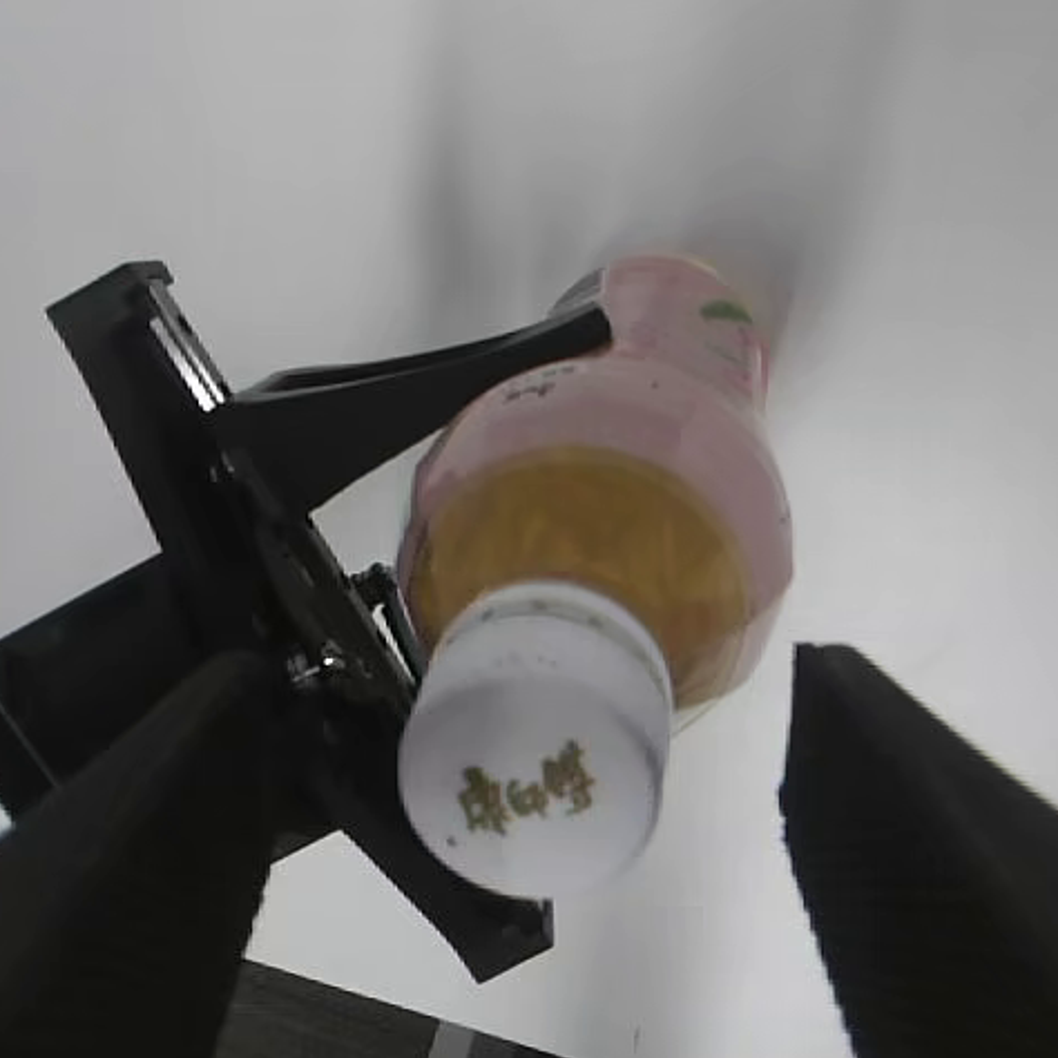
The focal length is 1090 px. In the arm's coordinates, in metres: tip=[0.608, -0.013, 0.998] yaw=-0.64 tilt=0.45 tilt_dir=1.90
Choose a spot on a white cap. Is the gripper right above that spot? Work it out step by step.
White cap: at (541, 726)
Going straight down, the gripper lands at: (533, 725)
Offset right in the picture ≈ 0.002 m
Offset up in the picture ≈ 0.001 m
Picture right, in the arm's axes = (cos(yaw), sin(yaw)) = (cos(-0.64), sin(-0.64)) = (0.802, -0.597)
Picture up, in the arm's axes = (-sin(yaw), cos(yaw)) = (0.597, 0.802)
Move = offset right × picture right + offset up × picture up = 0.002 × (0.802, -0.597) + 0.001 × (0.597, 0.802) = (0.002, 0.000) m
Goal = tip + move = (0.608, -0.013) + (0.002, 0.000) = (0.610, -0.013) m
Length of the move = √(0.002² + 0.000²) = 0.002 m
Lined up (within 0.02 m)? 0.002 < 0.02, so yes
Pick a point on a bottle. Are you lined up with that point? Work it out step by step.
Bottle: at (594, 552)
Going straight down, the gripper lands at: (533, 725)
Offset right in the picture ≈ -0.002 m
Offset up in the picture ≈ 0.014 m
Picture right, in the arm's axes = (cos(yaw), sin(yaw)) = (cos(-0.64), sin(-0.64)) = (0.802, -0.597)
Picture up, in the arm's axes = (-sin(yaw), cos(yaw)) = (0.597, 0.802)
Move = offset right × picture right + offset up × picture up = -0.002 × (0.802, -0.597) + 0.014 × (0.597, 0.802) = (0.007, 0.012) m
Goal = tip + move = (0.608, -0.013) + (0.007, 0.012) = (0.615, -0.001) m
Length of the move = √(0.007² + 0.012²) = 0.014 m
Lined up (within 0.02 m)? 0.014 < 0.02, so yes
